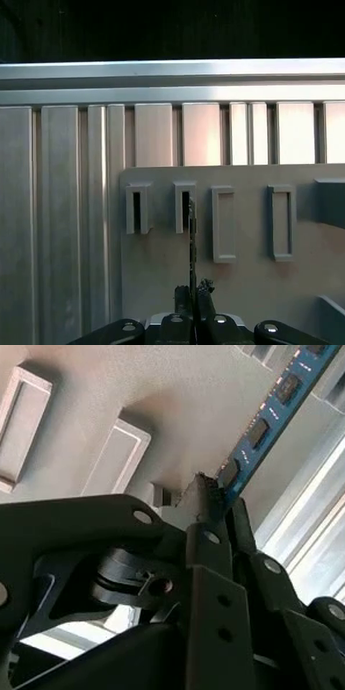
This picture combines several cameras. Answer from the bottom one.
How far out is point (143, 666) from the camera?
7.9cm

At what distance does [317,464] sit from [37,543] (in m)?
0.17

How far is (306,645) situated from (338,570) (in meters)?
0.18

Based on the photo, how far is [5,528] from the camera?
0.303 feet

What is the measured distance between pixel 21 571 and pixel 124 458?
0.14m

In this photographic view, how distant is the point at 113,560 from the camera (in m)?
0.11

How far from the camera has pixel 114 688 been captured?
2.83 inches

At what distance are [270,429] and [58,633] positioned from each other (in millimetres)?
196

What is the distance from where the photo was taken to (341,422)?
0.22 m

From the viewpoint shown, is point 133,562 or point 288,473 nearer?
point 133,562

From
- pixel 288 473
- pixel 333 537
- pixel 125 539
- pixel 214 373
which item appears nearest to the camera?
pixel 125 539

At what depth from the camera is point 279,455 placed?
22.5 centimetres

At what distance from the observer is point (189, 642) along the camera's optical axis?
0.258ft

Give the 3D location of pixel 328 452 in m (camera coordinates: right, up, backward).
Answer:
(0.078, 0.032, -0.230)

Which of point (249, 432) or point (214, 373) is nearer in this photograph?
point (249, 432)

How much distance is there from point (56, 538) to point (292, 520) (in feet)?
0.57

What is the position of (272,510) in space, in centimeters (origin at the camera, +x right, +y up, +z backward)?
(5.3, 0.4, -24.4)

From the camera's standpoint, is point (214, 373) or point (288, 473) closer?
point (214, 373)

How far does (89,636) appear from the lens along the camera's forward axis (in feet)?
0.94

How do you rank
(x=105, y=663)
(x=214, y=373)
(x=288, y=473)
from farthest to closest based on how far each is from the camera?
(x=288, y=473), (x=214, y=373), (x=105, y=663)

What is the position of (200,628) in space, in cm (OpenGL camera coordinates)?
(0.5, -2.0, -8.3)

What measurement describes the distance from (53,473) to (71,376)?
0.05m

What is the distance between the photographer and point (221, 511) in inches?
5.92
